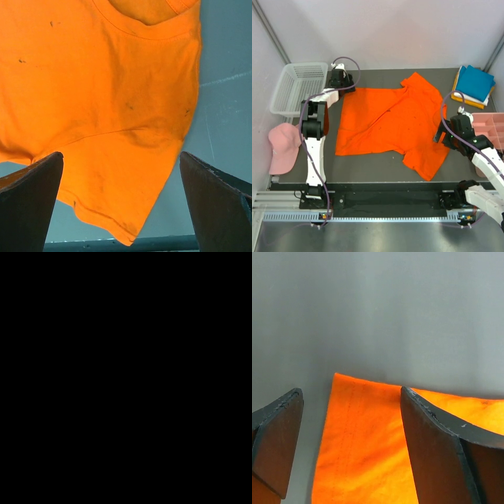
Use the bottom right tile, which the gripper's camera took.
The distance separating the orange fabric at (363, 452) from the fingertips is 4.2 cm.
